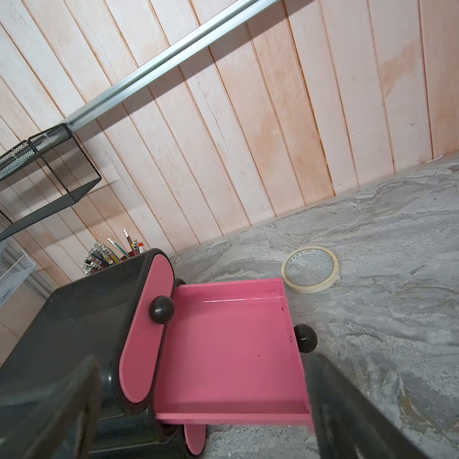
Looking at the picture, what's the actual width of the tape roll at <301, 288>?
(A) 53mm
(B) 95mm
(C) 169mm
(D) 302mm

(B)

